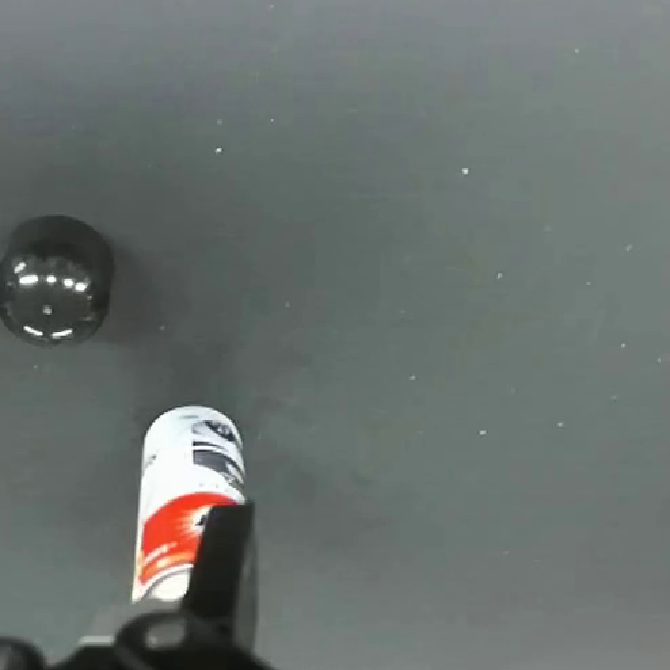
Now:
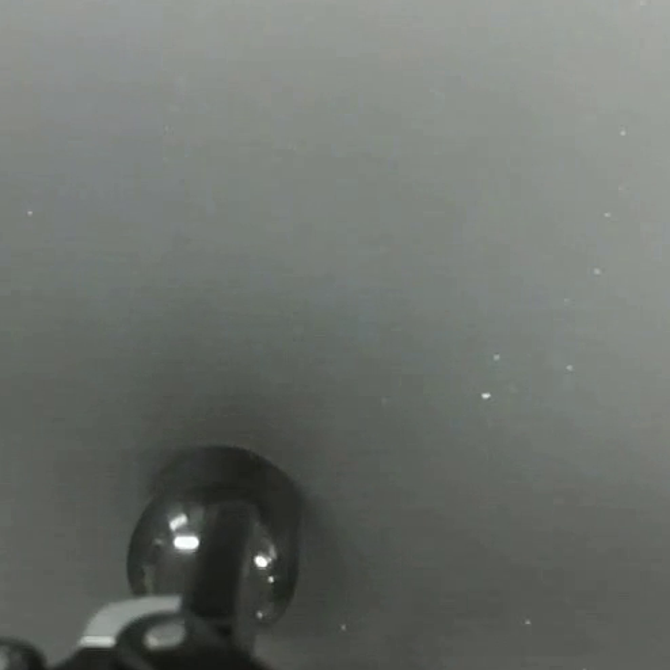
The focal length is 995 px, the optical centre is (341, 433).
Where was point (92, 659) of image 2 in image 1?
on the gripper
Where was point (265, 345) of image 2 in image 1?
[58, 139]
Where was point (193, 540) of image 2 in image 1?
[33, 277]
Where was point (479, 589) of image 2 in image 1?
[250, 286]
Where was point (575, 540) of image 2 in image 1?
[307, 241]
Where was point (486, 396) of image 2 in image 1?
[220, 150]
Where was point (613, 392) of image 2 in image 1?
[307, 132]
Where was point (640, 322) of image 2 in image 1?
[314, 79]
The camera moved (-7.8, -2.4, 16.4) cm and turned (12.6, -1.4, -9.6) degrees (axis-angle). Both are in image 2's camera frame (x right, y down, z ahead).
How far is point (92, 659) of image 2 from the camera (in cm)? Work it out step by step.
Same point in image 1: it moves with the camera, so can't triangulate
Depth by eye ~ 11.6 cm
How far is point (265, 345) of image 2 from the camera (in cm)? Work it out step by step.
Same point in image 1: (58, 139)
Lens distortion: small
Corrected for the turn = (58, 139) rotated by (-12.6, 1.4, 9.6) degrees = (128, 328)
Parallax in x = 128 - 265 = -137 px
Pixels from centre = 128 - 341 = -213 px
Depth = (focal length * move right - pixels from centre * move ahead) / parallax = (995 * (-7.8) - (-213) * 16.4) / (-137) = (-7761 - (-3493.2)) / (-137) = -4267.8 / (-137) = 31.2 cm
